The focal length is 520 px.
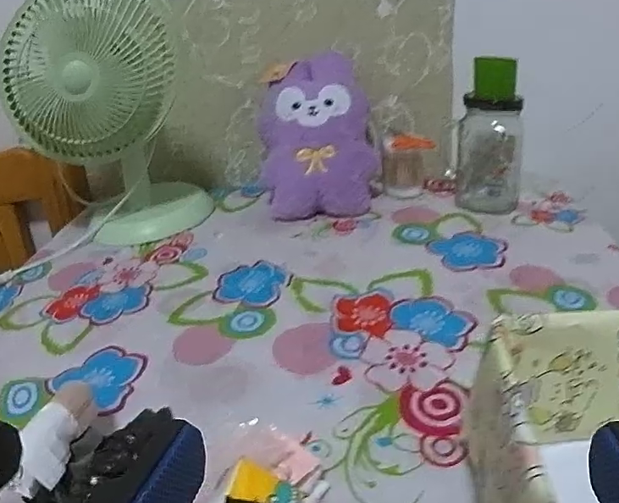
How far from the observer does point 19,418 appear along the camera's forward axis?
34.1 centimetres

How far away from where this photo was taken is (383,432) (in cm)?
30.7

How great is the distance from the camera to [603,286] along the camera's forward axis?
429 millimetres

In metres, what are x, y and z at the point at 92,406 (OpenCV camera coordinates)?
(-0.140, 0.094, 0.301)

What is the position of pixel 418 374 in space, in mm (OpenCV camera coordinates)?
(75, 86, 351)

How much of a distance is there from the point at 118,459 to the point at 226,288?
0.263m

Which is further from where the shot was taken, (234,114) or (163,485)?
(234,114)

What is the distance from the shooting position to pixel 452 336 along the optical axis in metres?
0.388

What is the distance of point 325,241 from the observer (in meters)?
0.564

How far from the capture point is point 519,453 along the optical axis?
0.537ft

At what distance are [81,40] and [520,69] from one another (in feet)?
1.824

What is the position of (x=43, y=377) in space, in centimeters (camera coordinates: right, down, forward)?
(-22.4, 9.8, 38.5)

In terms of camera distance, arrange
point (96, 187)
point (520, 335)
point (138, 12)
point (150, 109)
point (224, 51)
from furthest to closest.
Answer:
1. point (96, 187)
2. point (224, 51)
3. point (150, 109)
4. point (138, 12)
5. point (520, 335)

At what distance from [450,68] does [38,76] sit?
20.39 inches

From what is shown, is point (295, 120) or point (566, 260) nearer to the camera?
point (566, 260)

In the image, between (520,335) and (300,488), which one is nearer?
(520,335)

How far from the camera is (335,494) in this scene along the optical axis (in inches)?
10.50

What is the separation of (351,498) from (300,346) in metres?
0.150

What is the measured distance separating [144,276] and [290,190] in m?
0.196

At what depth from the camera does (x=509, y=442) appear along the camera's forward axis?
0.176m

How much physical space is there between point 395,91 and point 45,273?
1.657ft

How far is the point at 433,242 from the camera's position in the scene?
538 millimetres

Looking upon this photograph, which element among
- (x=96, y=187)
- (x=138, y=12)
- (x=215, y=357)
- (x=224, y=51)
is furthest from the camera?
(x=96, y=187)
